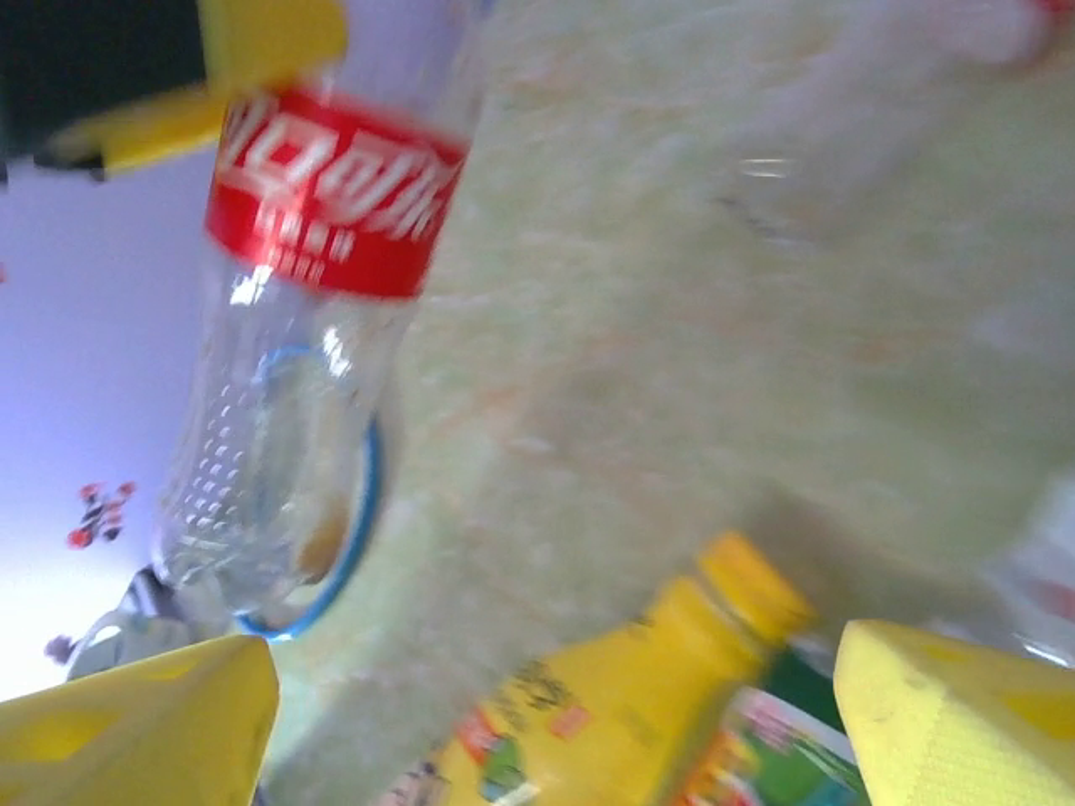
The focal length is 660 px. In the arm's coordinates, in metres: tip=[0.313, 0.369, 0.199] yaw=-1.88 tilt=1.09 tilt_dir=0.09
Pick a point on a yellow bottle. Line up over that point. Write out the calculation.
Yellow bottle: pixel (674, 706)
Where the gripper would land: (824, 708)
Error right in the picture ≈ -0.056 m
Error up in the picture ≈ 0.006 m
Picture right, in the arm's axes = (cos(yaw), sin(yaw)) = (cos(-1.88), sin(-1.88)) = (-0.304, -0.953)
Picture up, in the arm's axes = (-sin(yaw), cos(yaw)) = (0.953, -0.304)
Move = error right × picture right + error up × picture up = -0.056 × (-0.304, -0.953) + 0.006 × (0.953, -0.304) = (0.023, 0.052) m
Target = tip + move = (0.313, 0.369) + (0.023, 0.052) = (0.336, 0.421) m
Length of the move = √(0.023² + 0.052²) = 0.057 m
Lined up before moving (within 0.02 m)? 0.057 ≥ 0.02, so no
